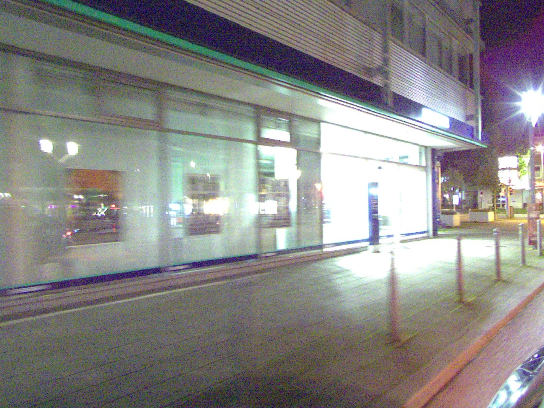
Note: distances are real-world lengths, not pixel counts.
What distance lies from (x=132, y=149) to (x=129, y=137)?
21cm

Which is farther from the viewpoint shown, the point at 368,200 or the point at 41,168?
the point at 368,200

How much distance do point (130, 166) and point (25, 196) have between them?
1.80 m

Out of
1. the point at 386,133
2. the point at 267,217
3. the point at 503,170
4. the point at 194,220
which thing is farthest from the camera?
the point at 503,170

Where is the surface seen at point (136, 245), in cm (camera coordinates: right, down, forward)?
(-244, 72, 600)

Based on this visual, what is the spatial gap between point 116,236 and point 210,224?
6.29 feet

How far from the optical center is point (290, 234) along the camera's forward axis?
944 centimetres

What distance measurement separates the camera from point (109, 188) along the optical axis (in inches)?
218

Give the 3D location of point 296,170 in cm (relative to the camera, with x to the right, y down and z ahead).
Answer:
(65, -86, 905)

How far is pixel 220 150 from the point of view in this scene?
24.0 ft

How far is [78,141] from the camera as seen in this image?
534 cm

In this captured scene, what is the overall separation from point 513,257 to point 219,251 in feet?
23.3

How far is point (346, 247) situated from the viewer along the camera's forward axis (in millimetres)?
9408

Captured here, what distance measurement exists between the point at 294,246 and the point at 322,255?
2.80ft

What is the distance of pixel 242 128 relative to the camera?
7.75 metres

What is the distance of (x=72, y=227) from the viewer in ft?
16.7

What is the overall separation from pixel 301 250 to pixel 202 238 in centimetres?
244

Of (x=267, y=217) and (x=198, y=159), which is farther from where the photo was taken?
(x=267, y=217)

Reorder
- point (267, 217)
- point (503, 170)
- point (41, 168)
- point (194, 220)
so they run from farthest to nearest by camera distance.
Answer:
point (503, 170), point (267, 217), point (194, 220), point (41, 168)

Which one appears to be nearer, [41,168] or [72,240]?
[41,168]

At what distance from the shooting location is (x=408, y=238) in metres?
12.1

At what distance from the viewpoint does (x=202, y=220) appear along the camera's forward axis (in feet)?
22.3

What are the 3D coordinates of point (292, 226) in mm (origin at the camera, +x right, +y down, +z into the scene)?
(568, 612, 9366)
